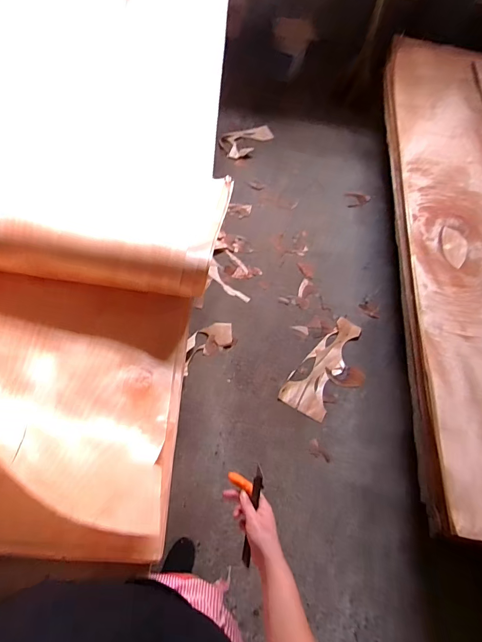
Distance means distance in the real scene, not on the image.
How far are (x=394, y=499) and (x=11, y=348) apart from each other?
145.5 cm

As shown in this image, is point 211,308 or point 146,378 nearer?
point 146,378

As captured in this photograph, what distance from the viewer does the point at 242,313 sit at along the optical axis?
169.0 centimetres

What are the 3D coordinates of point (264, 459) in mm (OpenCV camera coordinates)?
(88, 545, 1351)

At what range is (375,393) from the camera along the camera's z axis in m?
1.71

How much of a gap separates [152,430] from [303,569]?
941 millimetres

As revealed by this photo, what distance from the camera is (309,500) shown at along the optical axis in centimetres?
130.0

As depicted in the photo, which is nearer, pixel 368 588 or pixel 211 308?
pixel 368 588

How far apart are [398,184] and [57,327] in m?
1.69

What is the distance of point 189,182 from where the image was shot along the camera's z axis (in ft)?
3.32

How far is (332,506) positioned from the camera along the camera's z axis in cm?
129.9

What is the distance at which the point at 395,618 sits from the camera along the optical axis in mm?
1132

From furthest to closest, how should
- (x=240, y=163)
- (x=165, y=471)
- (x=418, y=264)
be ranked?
(x=240, y=163), (x=418, y=264), (x=165, y=471)

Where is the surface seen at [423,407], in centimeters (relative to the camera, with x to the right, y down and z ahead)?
(60.3, 29.1, 119.1)

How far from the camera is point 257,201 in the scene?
6.848 feet

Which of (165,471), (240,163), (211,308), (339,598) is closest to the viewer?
(165,471)

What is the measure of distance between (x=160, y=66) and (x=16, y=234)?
894 mm

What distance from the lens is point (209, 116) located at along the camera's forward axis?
3.716ft

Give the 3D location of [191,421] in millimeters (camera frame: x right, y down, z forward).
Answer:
(-213, 422, 1418)

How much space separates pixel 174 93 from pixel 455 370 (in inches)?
51.22

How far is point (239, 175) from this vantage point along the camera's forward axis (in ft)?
7.09

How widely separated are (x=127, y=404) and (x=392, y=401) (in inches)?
51.80

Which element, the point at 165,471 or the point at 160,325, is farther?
the point at 160,325
